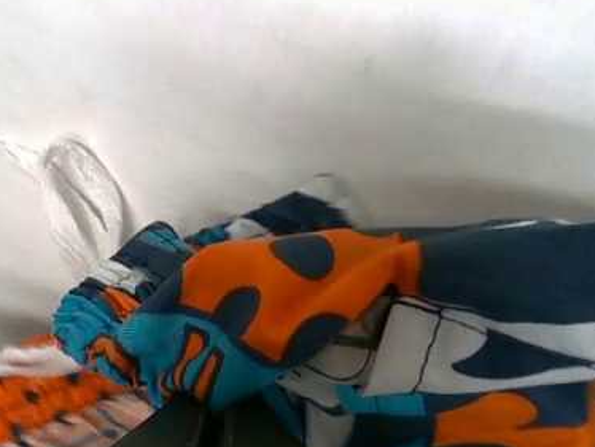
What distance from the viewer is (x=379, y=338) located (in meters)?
0.147

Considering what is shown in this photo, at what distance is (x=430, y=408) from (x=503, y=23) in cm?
9.6

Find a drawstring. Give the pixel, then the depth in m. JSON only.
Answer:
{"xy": [78, 196], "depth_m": 0.196}

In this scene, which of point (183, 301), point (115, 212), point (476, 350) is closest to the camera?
point (183, 301)

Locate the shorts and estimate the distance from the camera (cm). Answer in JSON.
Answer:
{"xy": [457, 315], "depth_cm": 14.6}

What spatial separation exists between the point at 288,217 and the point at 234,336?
0.058m

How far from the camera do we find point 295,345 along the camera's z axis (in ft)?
0.400

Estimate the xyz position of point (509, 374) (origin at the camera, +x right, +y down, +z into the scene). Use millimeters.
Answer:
(50, 36, 148)

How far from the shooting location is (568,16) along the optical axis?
15.8cm

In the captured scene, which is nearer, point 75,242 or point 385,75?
point 385,75

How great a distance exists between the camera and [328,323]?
127mm

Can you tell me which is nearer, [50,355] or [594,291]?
[594,291]

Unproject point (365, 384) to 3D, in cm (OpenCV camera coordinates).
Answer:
(1.6, 3.9, 14.8)

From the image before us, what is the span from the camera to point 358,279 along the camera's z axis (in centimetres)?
13.2

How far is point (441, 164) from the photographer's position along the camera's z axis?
17.4 centimetres

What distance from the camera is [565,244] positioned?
0.463ft

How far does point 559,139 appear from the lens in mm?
167

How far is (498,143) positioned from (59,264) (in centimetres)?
14.2

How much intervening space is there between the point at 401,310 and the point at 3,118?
0.136 meters
